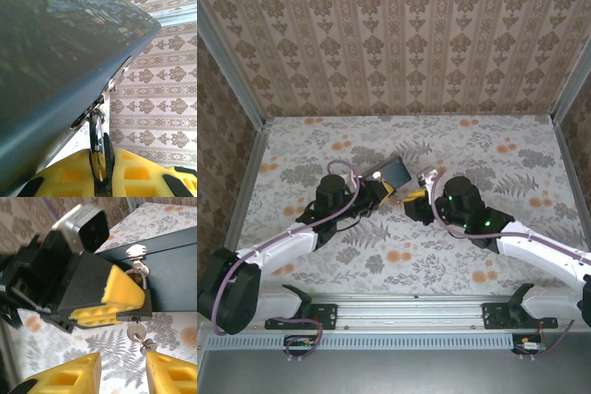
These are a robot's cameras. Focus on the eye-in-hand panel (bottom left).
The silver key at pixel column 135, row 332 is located 0.046 m from the end effector's fingertips.
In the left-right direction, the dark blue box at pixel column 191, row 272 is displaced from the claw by 0.062 m to the right.
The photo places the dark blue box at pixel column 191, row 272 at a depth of 0.144 m.
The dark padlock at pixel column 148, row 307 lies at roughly 0.143 m from the camera.
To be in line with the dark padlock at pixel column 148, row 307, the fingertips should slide 0.022 m to the right.
